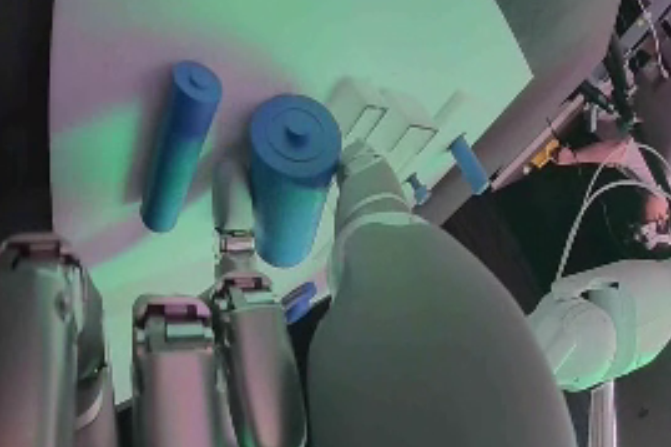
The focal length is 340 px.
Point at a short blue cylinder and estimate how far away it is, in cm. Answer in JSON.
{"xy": [193, 98], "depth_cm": 7.9}
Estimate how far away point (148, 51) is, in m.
0.076
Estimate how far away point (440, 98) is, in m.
0.199
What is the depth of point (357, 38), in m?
0.118
